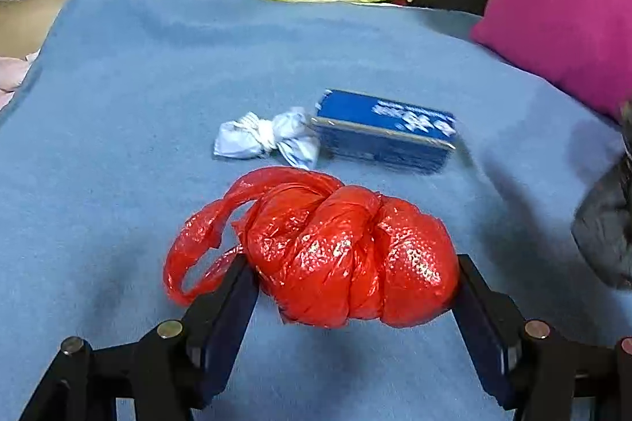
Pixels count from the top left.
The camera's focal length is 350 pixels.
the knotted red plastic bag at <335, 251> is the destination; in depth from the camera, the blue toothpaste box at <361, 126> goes closer
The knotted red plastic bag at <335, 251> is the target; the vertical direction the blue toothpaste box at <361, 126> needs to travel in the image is down.
